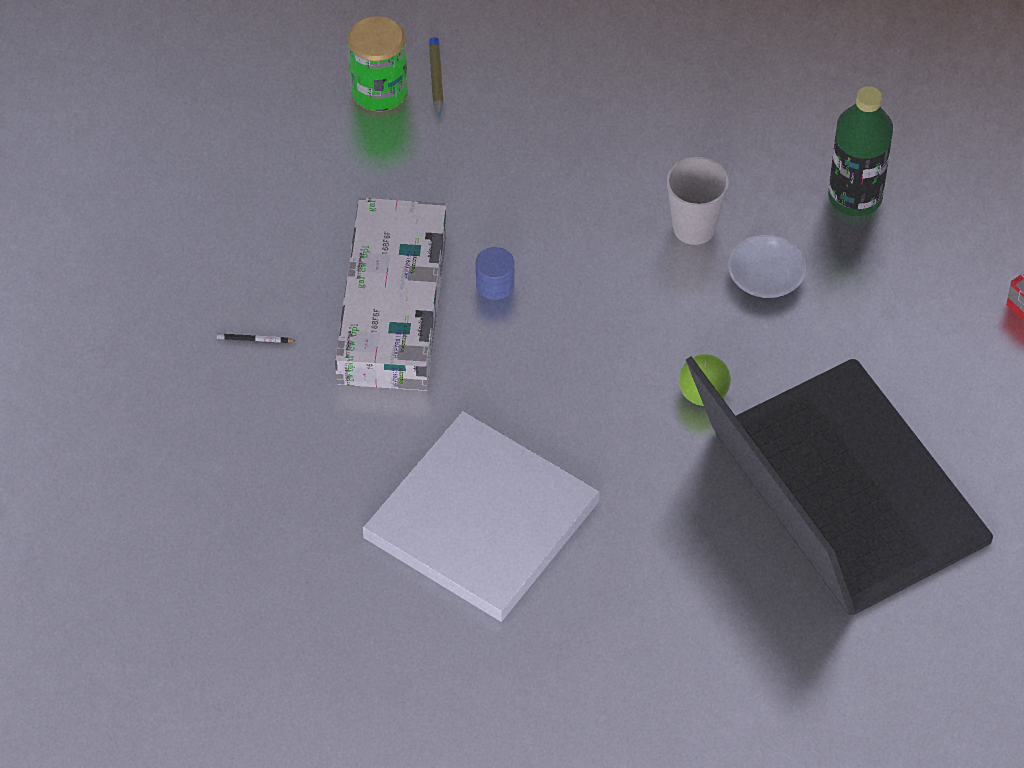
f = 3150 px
> Compute the depth of the can at (x=377, y=63) in camera coordinates. (in m) Round it.
Roughly 4.0 meters.
> Compute the depth of the pencil at (x=254, y=338) in camera coordinates. (in m) Round it.
Roughly 3.9 meters.
> Compute the depth of the laptop at (x=849, y=483) in camera coordinates. (in m) Round it.
Roughly 3.7 meters.
> Compute the depth of the marker at (x=436, y=74) in camera coordinates. (in m) Round it.
Roughly 4.1 meters.
> Compute the depth of the point at (x=204, y=557) in camera coordinates. (in m) Round it.
Roughly 3.7 meters.
